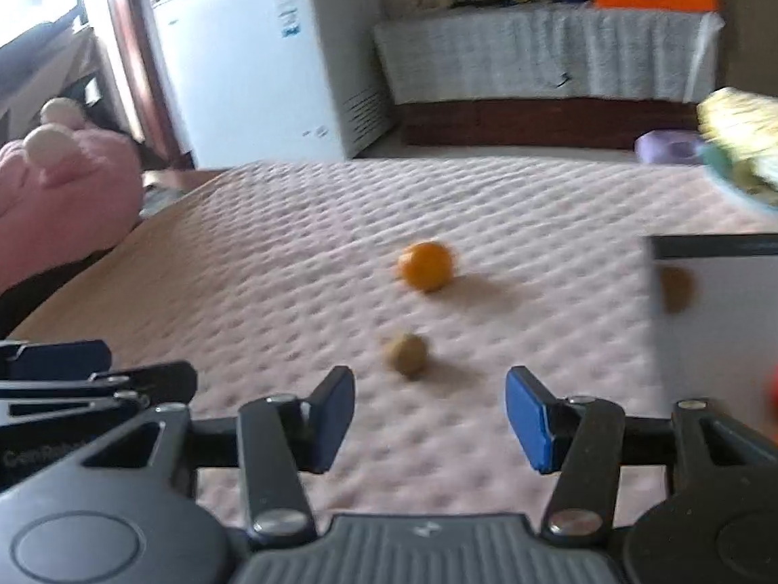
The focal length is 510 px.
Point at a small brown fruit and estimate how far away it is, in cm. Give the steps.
Pixel: (406, 353)
Edge pixels: (398, 373), (422, 336)
Size in pixels = √((422 − 398)² + (373 − 336)²) = 44 px
Physical size ≈ 2.4 cm
Depth = focal length × physical size ÷ size in pixels = 510 × 2.4 ÷ 44 = 27.8 cm
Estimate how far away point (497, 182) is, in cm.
45.8
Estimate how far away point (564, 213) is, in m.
0.395
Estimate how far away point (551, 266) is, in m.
0.339
